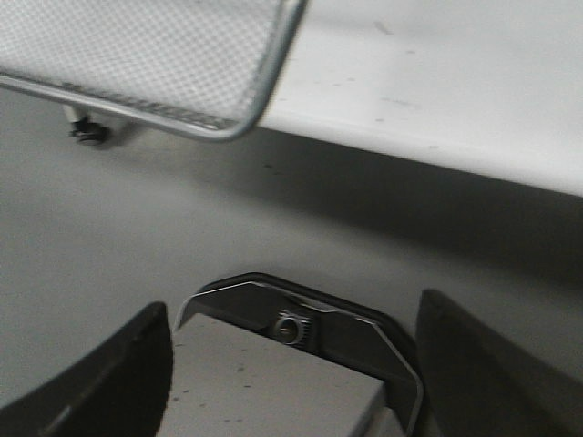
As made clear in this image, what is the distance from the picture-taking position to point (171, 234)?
1052 millimetres

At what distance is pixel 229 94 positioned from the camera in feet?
0.88

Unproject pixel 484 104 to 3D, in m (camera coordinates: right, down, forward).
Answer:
(0.097, -0.052, 0.225)

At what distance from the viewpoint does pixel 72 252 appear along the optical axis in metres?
1.04

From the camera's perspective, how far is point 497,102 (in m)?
0.22

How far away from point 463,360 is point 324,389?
72.5cm

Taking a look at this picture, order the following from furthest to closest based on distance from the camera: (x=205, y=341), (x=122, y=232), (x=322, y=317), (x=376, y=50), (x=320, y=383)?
(x=122, y=232), (x=322, y=317), (x=205, y=341), (x=320, y=383), (x=376, y=50)

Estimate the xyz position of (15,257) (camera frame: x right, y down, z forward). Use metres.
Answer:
(-0.653, 0.118, 1.081)

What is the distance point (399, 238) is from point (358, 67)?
2.328 feet

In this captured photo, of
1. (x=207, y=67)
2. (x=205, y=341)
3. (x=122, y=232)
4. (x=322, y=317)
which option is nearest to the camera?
(x=207, y=67)

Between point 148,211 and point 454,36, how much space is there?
0.92 m

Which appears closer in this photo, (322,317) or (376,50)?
(376,50)

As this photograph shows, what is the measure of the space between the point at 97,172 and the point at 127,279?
25.7 centimetres

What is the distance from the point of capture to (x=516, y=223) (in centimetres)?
83.4

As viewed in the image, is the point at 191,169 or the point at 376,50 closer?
the point at 376,50

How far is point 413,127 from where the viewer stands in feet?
0.77

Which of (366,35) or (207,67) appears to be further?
(207,67)

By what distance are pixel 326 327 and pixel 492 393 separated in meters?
0.88

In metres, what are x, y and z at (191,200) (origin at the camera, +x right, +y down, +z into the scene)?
(-0.226, -0.017, 1.048)

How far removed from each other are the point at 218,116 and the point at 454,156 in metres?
0.12

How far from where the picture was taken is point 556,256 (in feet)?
2.69

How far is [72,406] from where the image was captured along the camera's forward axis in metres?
0.07

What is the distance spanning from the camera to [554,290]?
0.82 m
